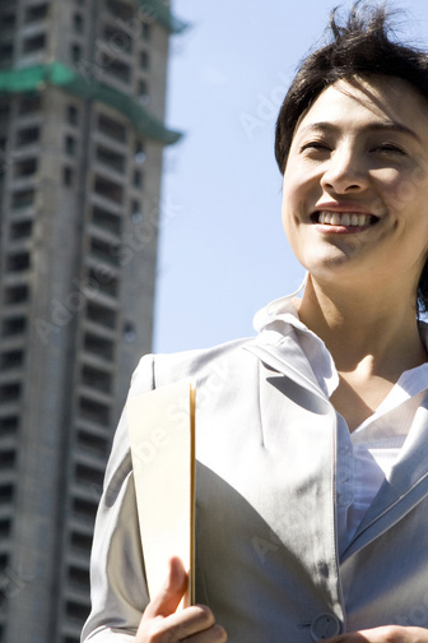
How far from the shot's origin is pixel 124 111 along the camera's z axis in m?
69.8

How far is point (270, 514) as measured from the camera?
2250mm

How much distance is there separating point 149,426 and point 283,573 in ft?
0.93

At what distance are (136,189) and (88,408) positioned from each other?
1061 cm

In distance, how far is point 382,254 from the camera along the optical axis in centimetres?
246

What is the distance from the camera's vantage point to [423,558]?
2.21 m

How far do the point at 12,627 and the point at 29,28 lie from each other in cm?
2624

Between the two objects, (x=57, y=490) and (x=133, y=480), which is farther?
(x=57, y=490)

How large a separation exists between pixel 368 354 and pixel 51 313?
209 ft

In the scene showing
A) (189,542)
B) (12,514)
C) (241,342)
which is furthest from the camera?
(12,514)

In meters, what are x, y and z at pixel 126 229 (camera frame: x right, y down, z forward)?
(-3.84, -4.06, 68.98)

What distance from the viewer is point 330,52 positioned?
260cm

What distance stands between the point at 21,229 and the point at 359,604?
65938mm

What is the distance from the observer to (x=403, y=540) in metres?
2.22

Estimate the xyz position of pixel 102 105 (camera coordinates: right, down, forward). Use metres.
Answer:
(-4.93, -9.56, 69.32)

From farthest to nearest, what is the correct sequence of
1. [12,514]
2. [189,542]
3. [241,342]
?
[12,514]
[241,342]
[189,542]

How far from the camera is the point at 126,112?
229 ft

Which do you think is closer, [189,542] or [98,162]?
[189,542]

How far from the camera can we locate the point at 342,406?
2.45 m

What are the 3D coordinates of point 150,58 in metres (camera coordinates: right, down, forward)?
(-2.91, -12.16, 72.29)

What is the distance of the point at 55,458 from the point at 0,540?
13.4 feet

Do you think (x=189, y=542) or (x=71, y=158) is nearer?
(x=189, y=542)

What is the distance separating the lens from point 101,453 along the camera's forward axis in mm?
67031
